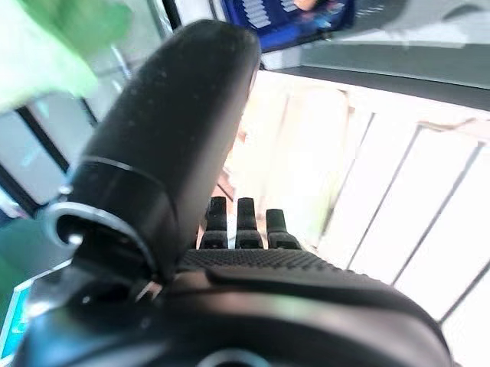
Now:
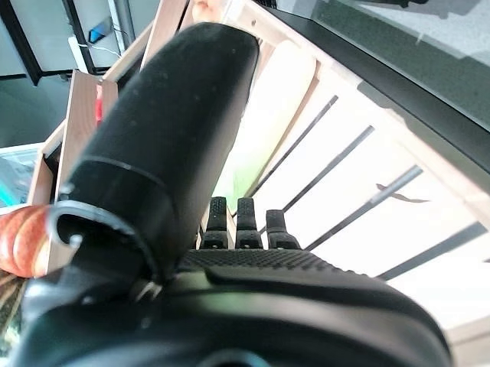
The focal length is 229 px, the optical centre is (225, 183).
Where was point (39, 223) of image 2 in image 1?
hidden
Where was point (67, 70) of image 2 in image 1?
hidden
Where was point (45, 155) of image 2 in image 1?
hidden
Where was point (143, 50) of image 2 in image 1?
hidden
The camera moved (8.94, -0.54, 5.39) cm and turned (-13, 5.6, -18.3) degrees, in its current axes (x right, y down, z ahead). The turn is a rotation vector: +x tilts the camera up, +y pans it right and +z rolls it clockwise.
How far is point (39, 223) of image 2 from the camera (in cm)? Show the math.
In image 1: hidden, so can't triangulate
Estimated depth ≈ 38.8 cm
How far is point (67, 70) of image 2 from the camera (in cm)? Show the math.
In image 1: hidden, so can't triangulate
Estimated depth ≈ 213.9 cm
